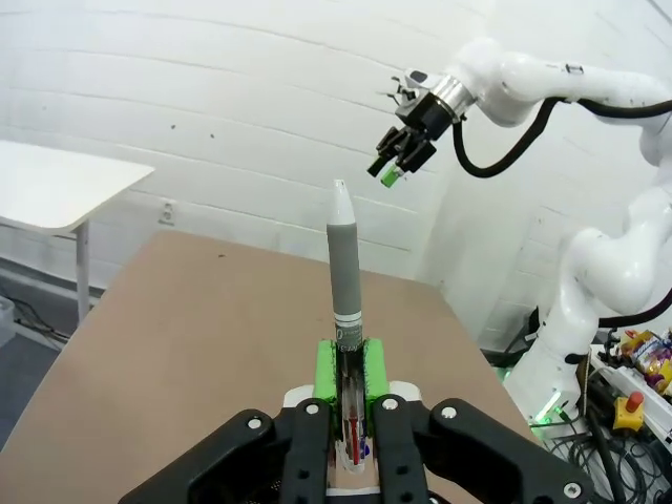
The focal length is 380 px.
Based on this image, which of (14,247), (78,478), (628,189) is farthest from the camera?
(628,189)

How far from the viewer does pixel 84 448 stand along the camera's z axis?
0.799 feet

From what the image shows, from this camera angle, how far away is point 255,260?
2.157 feet

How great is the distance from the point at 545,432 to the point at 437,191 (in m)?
1.265

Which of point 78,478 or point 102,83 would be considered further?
point 102,83

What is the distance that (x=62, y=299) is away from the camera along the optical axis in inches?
63.57

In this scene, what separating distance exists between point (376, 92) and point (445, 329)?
3.858 feet

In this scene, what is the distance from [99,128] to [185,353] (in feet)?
4.900

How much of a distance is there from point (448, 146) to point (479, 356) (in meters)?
1.233

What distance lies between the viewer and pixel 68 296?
164.9 cm

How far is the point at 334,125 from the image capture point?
1.533m

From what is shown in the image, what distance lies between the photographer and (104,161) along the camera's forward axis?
3.233 feet

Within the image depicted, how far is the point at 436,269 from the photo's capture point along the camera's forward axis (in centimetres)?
184.2

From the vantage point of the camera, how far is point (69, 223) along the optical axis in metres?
0.578

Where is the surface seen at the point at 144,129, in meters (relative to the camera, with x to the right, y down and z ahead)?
(-0.823, -0.548, 1.435)

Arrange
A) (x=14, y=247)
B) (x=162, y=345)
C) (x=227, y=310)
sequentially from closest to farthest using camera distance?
(x=162, y=345) < (x=227, y=310) < (x=14, y=247)

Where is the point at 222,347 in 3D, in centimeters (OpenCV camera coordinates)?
(-13.5, 10.7, 43.0)

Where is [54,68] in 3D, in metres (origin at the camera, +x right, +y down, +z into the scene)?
(-1.275, -0.853, 1.227)

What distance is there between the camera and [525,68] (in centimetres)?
48.4

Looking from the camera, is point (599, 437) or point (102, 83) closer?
point (599, 437)

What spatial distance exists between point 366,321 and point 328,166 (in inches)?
44.65

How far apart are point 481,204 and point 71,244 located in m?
2.076

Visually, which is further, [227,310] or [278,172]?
[278,172]
